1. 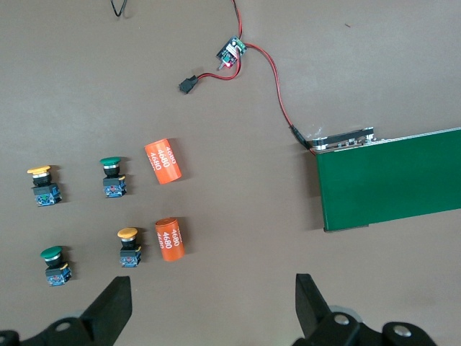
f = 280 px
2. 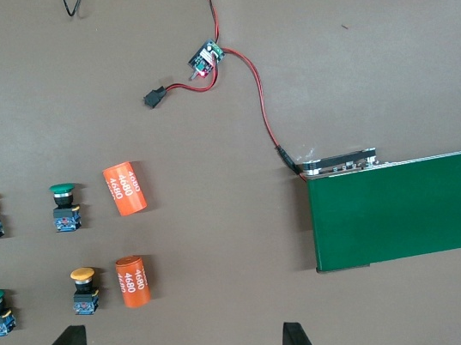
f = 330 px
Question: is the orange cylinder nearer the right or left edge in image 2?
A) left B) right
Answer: A

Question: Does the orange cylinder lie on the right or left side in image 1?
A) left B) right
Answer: A

